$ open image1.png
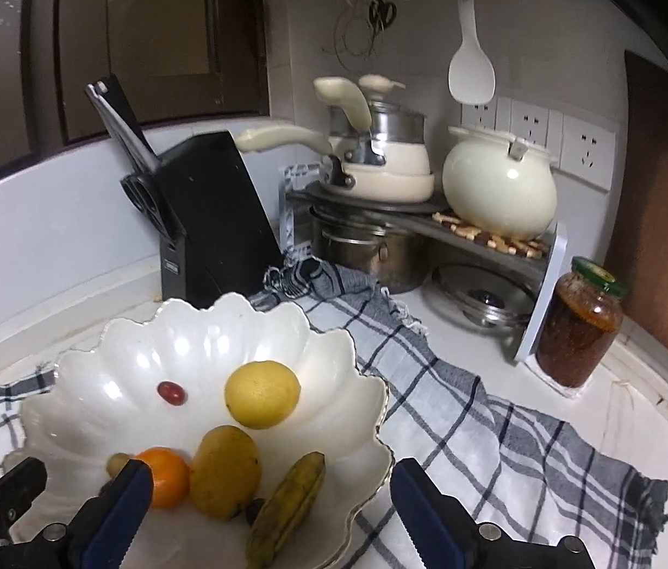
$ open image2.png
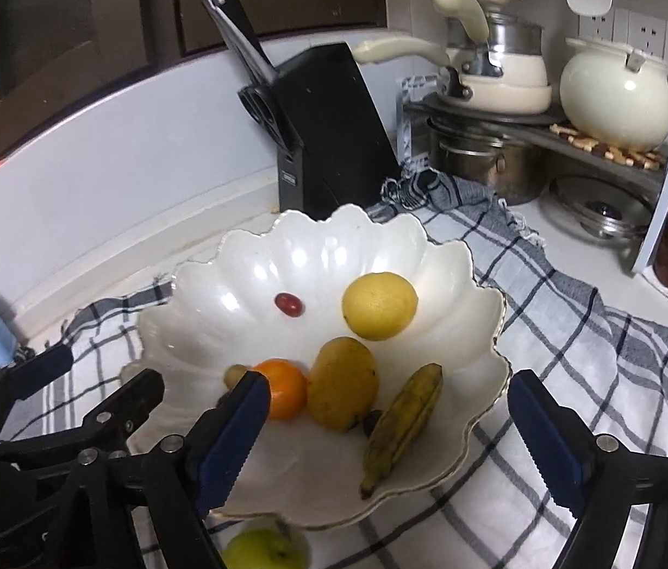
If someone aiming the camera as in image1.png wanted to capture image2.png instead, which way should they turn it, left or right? left
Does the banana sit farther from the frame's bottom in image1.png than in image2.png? no
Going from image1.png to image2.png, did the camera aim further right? no
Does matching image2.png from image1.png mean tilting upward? no
